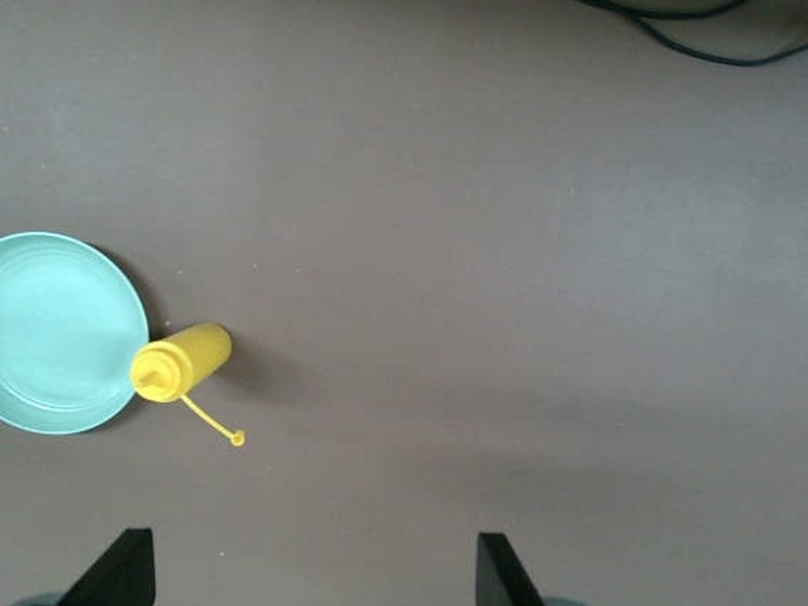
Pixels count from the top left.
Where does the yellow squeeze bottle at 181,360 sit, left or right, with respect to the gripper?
Left.
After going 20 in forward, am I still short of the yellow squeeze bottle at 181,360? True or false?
False.
